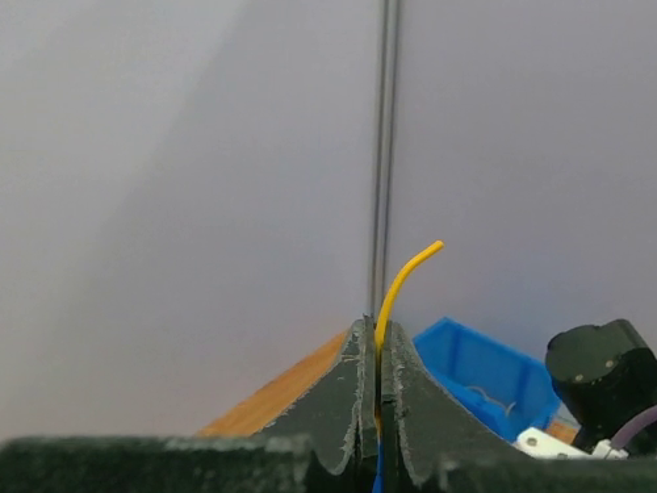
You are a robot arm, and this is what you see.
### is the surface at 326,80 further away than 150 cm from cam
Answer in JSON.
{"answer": false}

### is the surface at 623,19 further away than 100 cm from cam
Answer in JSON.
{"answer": false}

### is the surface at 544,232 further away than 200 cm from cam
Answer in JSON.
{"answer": false}

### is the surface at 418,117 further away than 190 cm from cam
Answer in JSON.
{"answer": false}

